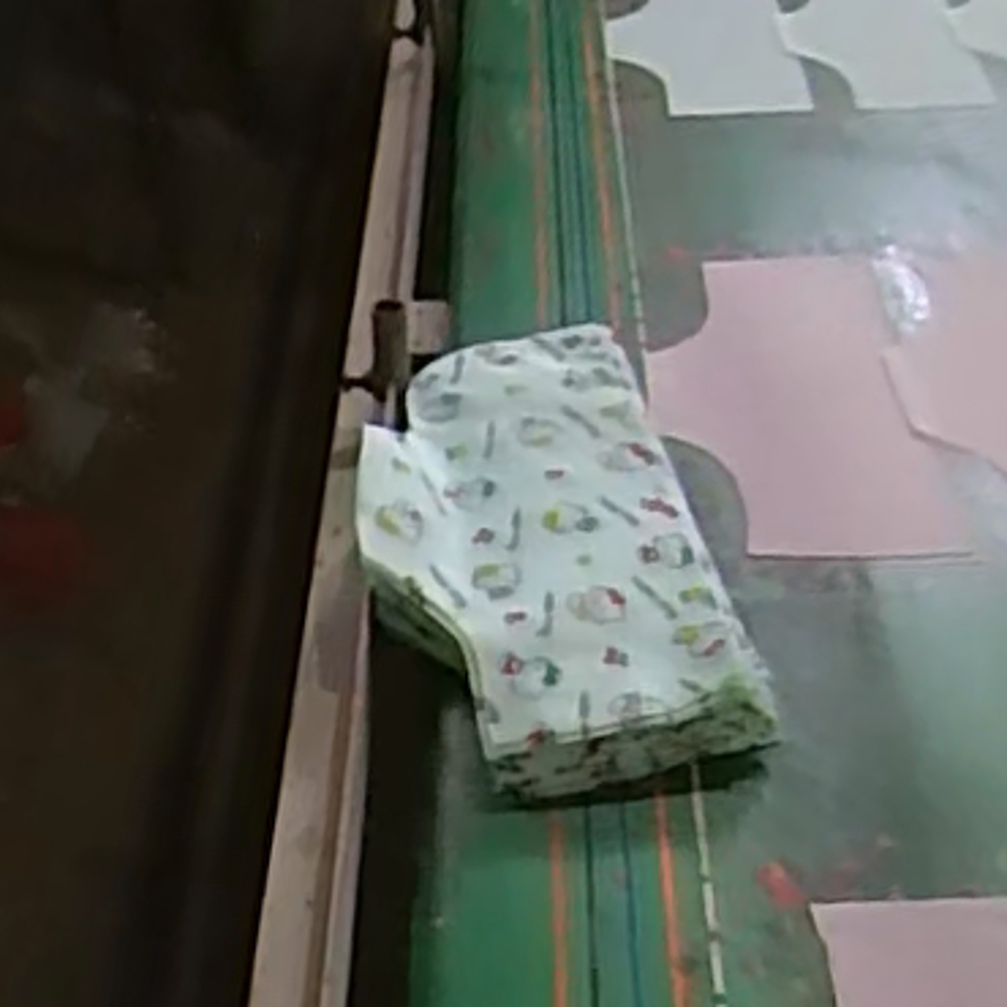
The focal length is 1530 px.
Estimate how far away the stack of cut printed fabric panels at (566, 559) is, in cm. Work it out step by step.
Edge pixels: (452, 350), (643, 781)
Real span ~ 24.4 cm
Span in the image = sqrt((643 - 452)**2 + (781 - 350)**2) = 471 px
Depth = focal length * real span / span in the image = 1530 * 24.4 / 471 = 79.3 cm
